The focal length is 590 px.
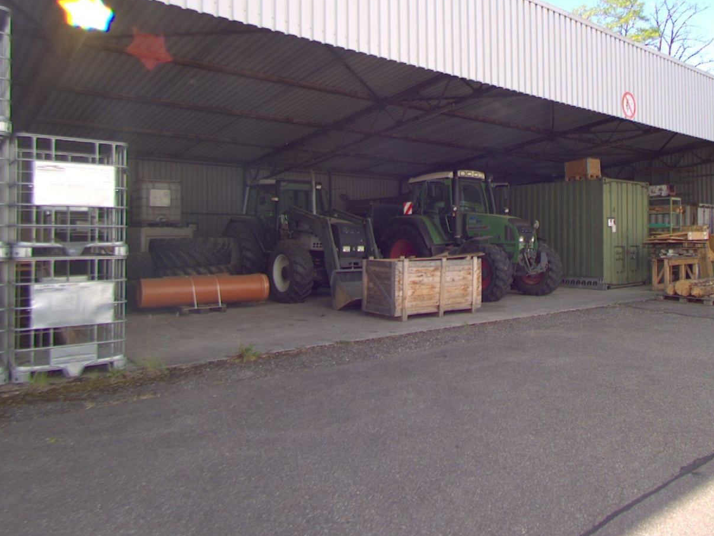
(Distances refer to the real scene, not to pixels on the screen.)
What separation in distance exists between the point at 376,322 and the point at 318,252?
12.8 feet

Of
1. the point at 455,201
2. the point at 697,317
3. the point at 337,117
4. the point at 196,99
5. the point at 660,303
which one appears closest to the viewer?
the point at 697,317

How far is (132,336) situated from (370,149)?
14648mm

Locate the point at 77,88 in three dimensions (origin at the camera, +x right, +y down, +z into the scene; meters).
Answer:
(-6.37, -3.99, 14.03)

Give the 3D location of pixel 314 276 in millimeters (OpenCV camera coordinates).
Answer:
(-889, 170, 12931)

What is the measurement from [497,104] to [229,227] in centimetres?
833

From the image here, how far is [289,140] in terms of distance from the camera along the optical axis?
19.8 meters

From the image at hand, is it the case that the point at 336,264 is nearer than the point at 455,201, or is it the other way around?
the point at 336,264

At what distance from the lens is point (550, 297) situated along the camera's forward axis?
12.8 meters

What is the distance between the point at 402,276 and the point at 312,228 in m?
3.65

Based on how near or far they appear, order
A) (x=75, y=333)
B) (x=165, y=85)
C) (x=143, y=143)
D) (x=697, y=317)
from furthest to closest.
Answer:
(x=143, y=143) → (x=165, y=85) → (x=697, y=317) → (x=75, y=333)

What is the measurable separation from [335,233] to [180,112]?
271 inches

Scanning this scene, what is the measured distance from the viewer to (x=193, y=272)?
486 inches

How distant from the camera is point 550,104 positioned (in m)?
16.9

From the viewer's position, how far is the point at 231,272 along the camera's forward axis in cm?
1283

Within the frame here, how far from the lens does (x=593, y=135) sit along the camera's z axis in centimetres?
2120

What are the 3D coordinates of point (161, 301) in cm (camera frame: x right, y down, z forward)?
(-343, 56, 1090)

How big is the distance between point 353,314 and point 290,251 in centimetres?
251

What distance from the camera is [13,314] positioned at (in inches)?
273

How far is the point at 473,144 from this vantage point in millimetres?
21463

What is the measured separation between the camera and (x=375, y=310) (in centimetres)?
1016

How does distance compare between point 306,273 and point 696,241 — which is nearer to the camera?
point 306,273

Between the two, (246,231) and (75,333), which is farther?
(246,231)
